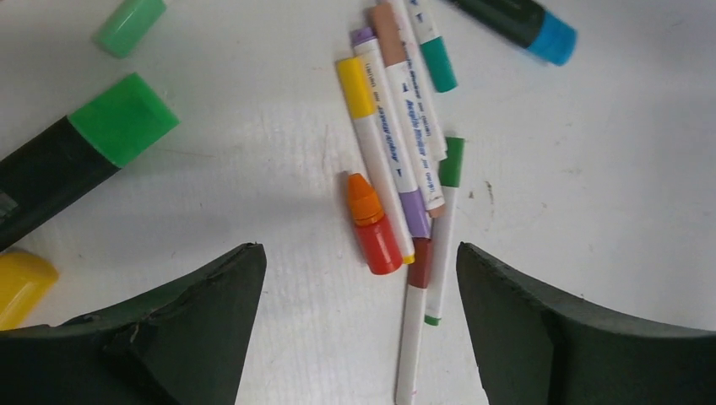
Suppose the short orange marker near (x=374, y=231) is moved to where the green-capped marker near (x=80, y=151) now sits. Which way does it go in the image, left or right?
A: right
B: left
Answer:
B
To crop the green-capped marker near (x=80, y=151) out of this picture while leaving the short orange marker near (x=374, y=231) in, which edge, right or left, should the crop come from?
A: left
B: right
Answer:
A
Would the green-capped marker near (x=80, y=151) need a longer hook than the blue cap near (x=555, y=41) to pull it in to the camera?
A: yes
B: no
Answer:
B
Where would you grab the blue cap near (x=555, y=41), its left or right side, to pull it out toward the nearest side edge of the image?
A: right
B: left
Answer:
A
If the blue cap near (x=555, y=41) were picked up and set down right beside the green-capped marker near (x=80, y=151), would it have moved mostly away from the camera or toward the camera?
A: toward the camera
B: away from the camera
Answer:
A
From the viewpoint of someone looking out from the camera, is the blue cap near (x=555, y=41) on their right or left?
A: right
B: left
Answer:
A
